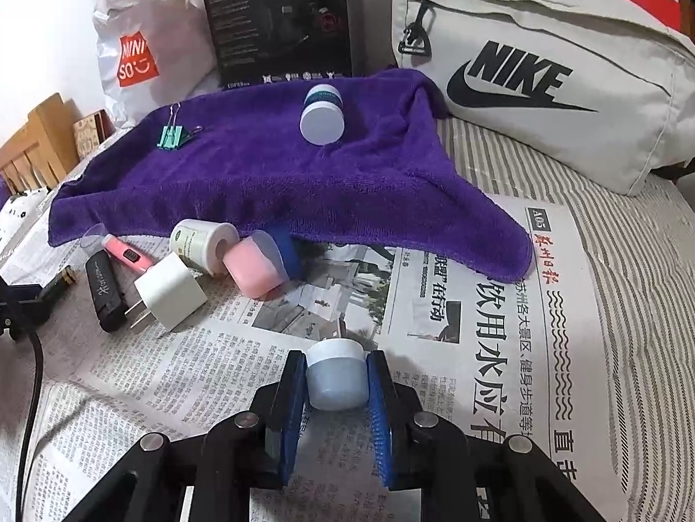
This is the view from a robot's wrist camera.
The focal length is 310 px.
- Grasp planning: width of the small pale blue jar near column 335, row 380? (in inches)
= 0.9
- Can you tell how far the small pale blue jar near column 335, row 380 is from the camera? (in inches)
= 4.1
